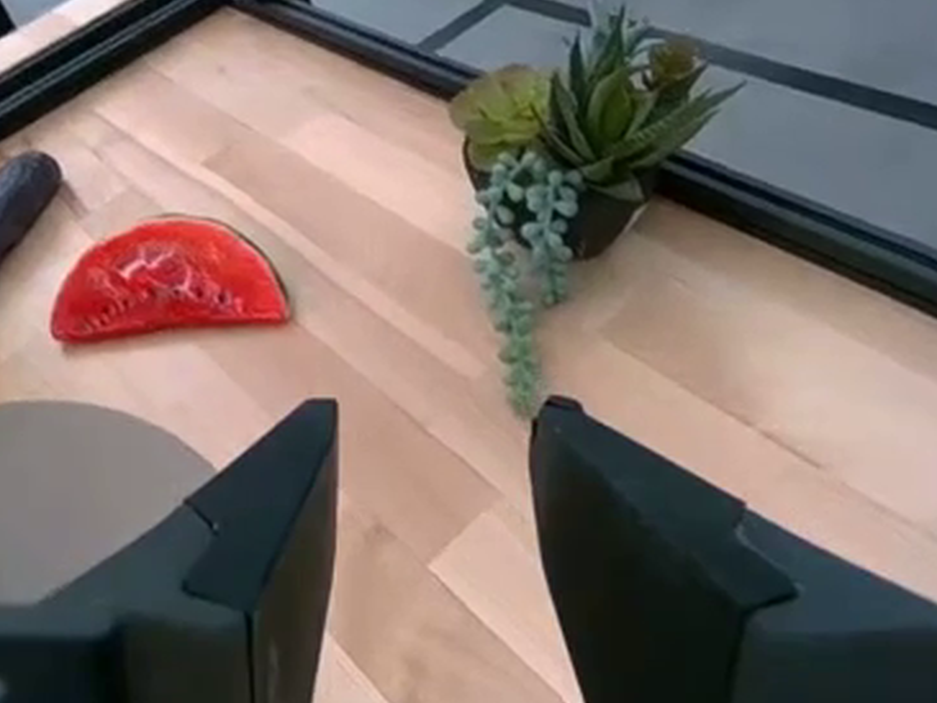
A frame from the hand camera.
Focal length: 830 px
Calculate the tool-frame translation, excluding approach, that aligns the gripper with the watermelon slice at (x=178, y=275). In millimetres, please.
The alignment correction needed for the watermelon slice at (x=178, y=275) in the gripper's frame is 121 mm left and 98 mm down.
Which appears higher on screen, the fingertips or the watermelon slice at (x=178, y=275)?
The watermelon slice at (x=178, y=275) is higher in the camera image.
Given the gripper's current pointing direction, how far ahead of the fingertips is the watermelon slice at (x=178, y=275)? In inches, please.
I'd say 14 in.
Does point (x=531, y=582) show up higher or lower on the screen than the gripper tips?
In the picture, point (x=531, y=582) appears lower than the gripper tips.
